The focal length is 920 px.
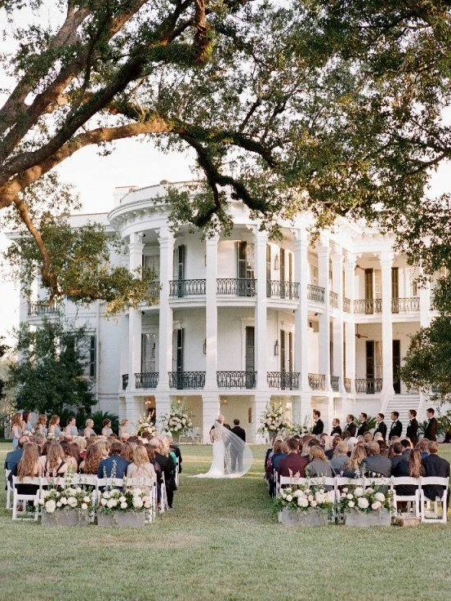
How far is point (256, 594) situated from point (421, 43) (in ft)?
30.8

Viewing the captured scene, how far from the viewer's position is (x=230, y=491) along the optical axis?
61.1 feet

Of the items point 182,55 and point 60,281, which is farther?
point 60,281

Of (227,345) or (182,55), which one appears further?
(227,345)

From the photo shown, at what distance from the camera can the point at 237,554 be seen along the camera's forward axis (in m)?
10.6

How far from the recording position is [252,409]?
39077 mm

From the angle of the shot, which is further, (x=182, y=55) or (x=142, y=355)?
(x=142, y=355)

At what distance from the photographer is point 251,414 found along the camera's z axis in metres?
39.2

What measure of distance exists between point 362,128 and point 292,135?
140 cm

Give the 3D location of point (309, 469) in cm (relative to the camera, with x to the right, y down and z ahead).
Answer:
(127, 256, 1403)

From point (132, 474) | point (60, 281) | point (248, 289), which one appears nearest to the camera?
point (132, 474)

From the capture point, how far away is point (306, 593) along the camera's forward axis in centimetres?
845

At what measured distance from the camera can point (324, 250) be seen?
41.3m

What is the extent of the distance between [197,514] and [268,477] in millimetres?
3499

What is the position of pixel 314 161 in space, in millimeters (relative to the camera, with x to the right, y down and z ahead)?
(1438, -2260, 14954)

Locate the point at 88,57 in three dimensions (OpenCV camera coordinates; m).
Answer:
(-2.03, -3.60, 13.65)

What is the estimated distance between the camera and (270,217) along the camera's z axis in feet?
56.0

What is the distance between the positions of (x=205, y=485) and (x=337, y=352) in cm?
2316

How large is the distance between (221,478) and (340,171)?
9.66 m

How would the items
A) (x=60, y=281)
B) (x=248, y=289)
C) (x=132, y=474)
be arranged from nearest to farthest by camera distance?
(x=132, y=474)
(x=60, y=281)
(x=248, y=289)

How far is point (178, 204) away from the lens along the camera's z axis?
19.2 meters

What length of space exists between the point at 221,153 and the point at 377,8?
3.97 meters

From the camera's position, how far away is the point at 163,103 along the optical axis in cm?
1573
